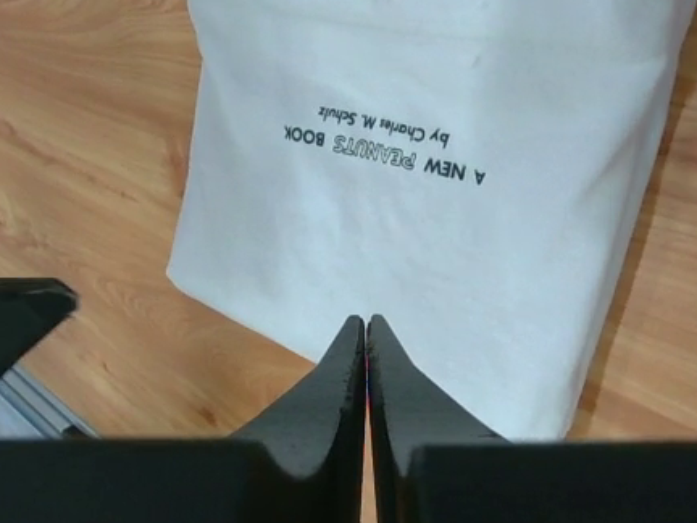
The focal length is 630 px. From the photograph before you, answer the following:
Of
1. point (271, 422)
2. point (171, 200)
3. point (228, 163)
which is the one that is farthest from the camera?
point (171, 200)

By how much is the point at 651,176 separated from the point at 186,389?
341mm

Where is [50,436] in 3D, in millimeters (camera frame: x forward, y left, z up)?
(633, 296, -174)

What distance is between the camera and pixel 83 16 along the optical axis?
0.381m

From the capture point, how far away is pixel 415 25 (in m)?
0.189

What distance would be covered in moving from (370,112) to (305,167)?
0.131ft

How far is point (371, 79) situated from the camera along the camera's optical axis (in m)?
0.219

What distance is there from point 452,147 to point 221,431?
28.9 centimetres

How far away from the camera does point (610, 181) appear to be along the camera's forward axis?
0.187 metres

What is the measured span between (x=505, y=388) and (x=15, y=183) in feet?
1.477

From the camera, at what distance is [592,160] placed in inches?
7.14

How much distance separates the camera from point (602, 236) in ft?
0.639

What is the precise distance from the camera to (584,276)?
7.94 inches

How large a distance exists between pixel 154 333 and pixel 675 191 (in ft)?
1.161

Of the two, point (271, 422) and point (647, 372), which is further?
point (647, 372)

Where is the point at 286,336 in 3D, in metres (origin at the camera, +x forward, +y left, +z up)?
(0.290, 0.028, -0.034)

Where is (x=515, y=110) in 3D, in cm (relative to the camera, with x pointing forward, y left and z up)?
(18.8, -5.1, 4.6)

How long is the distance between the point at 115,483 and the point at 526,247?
0.191 metres

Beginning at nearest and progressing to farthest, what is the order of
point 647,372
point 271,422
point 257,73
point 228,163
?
point 271,422, point 647,372, point 257,73, point 228,163

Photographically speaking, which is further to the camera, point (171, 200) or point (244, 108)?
point (171, 200)

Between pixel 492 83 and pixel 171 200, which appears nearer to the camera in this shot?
pixel 492 83

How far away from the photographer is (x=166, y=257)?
40.3 cm

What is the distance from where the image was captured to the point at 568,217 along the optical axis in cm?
19.4
